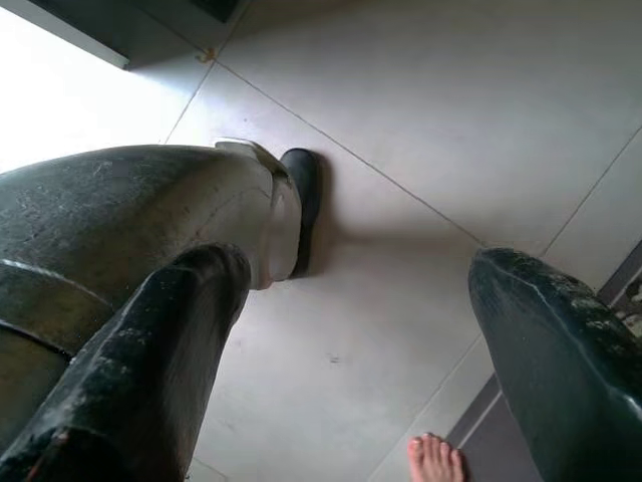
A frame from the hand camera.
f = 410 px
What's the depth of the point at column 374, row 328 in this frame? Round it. 62 cm.
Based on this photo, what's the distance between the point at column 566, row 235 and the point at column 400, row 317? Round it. 27 cm.
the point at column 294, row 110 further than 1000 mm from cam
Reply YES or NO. NO.
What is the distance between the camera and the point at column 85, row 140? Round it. 59 cm.
